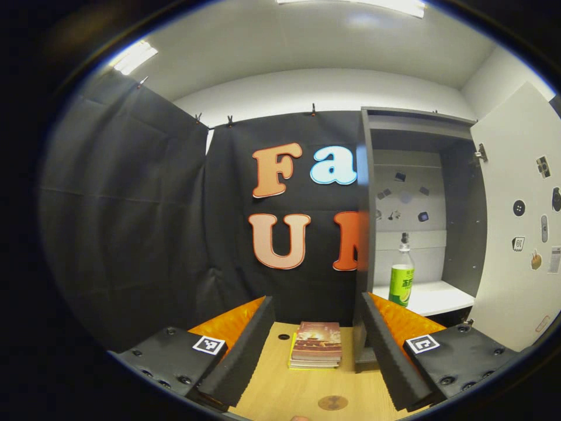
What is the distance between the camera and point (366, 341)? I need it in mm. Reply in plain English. I'd say 347 mm.
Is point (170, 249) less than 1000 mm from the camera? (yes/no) yes
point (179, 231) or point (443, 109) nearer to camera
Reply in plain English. Point (179, 231) is nearer.
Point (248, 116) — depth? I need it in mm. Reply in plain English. Estimated at 1169 mm.
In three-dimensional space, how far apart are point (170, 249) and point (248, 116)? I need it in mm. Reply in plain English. 1070 mm
